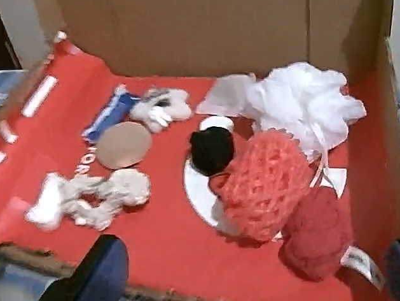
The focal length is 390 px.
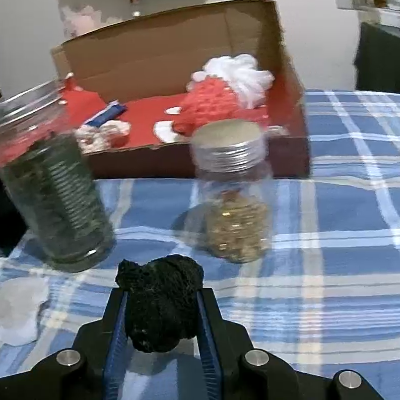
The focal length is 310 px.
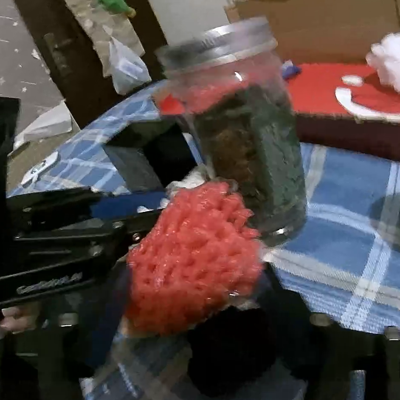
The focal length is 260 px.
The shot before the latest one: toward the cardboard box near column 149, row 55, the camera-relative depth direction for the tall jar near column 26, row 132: farther
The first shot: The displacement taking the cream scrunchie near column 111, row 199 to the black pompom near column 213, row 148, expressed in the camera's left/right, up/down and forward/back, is 7.8 centimeters to the right, 4.0 centimeters up and 2.9 centimeters forward.
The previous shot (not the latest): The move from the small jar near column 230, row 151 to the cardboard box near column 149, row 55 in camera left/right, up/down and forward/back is 5.1 centimeters to the left, 22.9 centimeters up and 30.2 centimeters forward.
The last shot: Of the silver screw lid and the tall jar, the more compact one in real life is the silver screw lid.
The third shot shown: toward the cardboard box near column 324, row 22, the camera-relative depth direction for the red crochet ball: farther
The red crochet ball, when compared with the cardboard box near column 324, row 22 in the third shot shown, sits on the left.
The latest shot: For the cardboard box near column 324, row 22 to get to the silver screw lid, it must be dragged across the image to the left.
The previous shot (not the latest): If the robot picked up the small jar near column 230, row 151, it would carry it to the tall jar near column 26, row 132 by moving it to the left in the frame.
